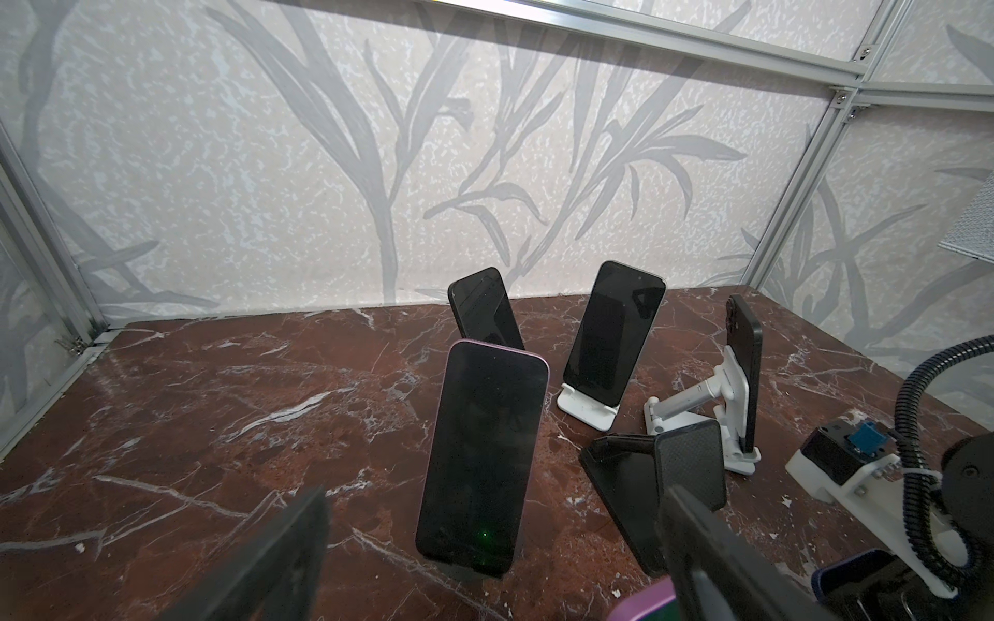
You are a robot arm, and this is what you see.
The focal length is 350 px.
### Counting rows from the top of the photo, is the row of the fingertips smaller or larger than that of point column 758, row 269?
Larger

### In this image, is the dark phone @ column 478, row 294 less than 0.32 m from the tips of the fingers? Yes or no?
Yes

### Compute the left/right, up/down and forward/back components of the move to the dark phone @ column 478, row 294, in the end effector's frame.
Left: 0.016 m, down: 0.052 m, forward: 0.242 m

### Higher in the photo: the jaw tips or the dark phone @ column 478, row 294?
The dark phone @ column 478, row 294

